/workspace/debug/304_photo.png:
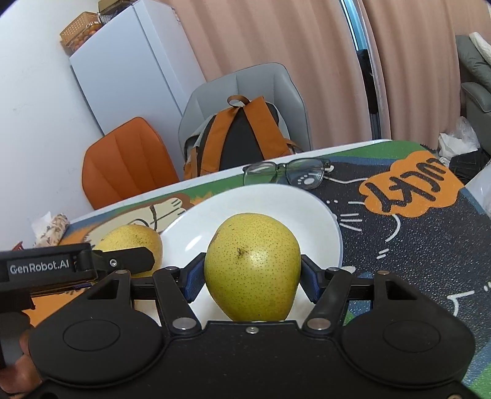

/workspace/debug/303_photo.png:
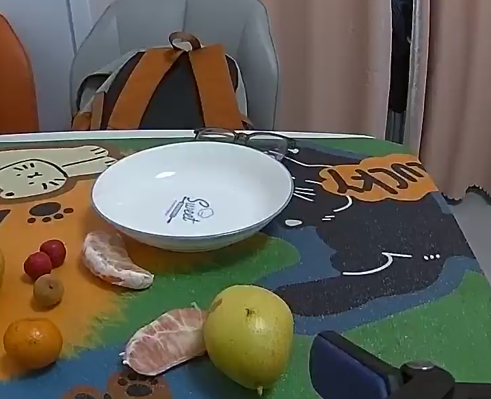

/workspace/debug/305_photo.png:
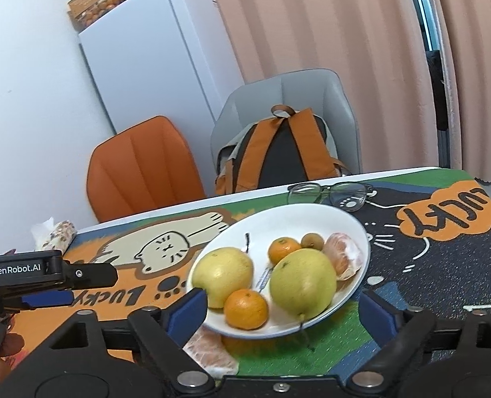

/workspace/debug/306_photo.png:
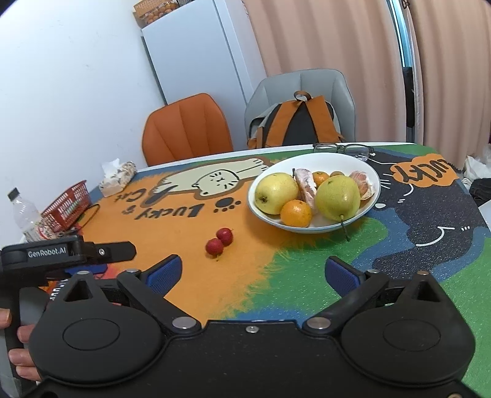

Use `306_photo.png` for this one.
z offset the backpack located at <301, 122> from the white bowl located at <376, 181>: 46.1 cm
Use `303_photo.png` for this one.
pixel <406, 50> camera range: 182.6 cm
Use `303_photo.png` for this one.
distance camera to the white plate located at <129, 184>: 55.3 cm
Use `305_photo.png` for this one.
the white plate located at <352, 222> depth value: 31.9 cm
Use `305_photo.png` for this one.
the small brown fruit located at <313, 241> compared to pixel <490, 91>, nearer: the small brown fruit located at <313, 241>
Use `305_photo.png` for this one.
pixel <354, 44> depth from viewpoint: 126.0 cm
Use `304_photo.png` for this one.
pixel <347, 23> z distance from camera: 98.9 cm
